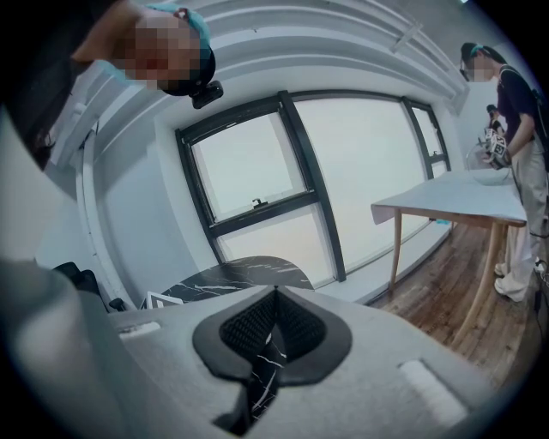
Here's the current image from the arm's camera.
I want to know how far point (x=335, y=205) is from the camera. Give it in cm. Answer in JSON.

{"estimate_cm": 102.1}

I want to know how far point (x=322, y=273) is from the camera. Give it in cm. Answer in JSON.

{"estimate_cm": 113.6}

I want to know how far point (x=304, y=285) is from the camera. Give it in cm. Answer in JSON.

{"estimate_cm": 33.5}

I want to know how far point (x=361, y=142) is from the camera. Give it in cm. Answer in JSON.

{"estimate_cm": 95.8}

